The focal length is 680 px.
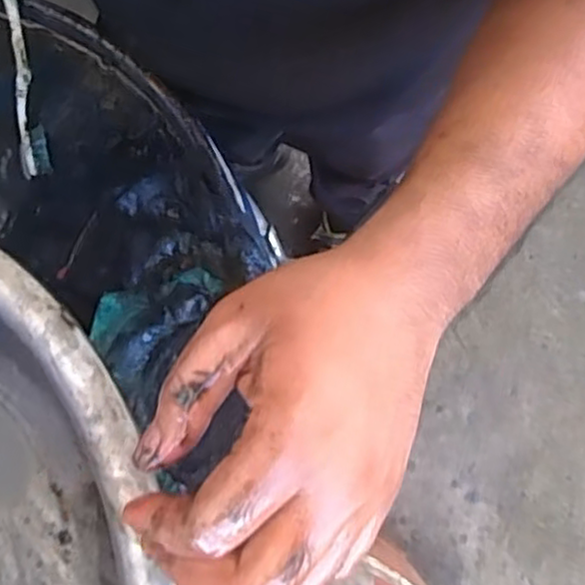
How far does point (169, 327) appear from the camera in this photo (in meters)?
0.465

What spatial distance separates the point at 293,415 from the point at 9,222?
0.353 metres

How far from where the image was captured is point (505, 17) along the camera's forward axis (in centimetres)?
31.0

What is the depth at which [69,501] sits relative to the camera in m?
0.464

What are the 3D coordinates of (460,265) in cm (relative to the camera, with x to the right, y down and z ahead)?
(6.8, -1.3, 27.2)

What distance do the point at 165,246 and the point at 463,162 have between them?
0.836ft

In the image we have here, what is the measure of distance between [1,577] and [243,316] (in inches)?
12.07

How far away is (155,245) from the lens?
476mm

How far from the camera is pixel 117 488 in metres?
0.330

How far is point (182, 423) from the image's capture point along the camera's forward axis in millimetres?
262

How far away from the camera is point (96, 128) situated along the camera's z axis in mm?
508

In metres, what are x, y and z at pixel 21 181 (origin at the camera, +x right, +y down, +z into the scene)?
(-0.200, -0.087, 0.505)

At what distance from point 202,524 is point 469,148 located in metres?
0.172

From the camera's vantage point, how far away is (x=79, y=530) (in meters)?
0.457

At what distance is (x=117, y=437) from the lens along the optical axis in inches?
13.17

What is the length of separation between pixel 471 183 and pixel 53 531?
0.347 m

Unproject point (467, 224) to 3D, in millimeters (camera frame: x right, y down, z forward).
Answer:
(71, -29, 272)
